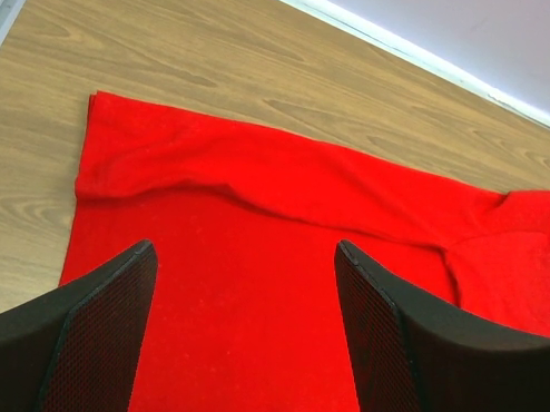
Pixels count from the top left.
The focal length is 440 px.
At what distance from the camera does the surface at (238, 229) appear? Use cm. About 37.1 cm.
what is distance of the surface at (382, 113) to the camera
Use cm. 49.9 cm or so.
Which one is deeper in the image, the surface at (420, 68) or the surface at (332, 206)? The surface at (420, 68) is the farther one.
Please determine how far apart the surface at (256, 5) and the surface at (421, 109) are. Use cm. Straight line: 23.1 cm.
distance camera the surface at (256, 5)
Use cm. Roughly 47.6 cm from the viewpoint.
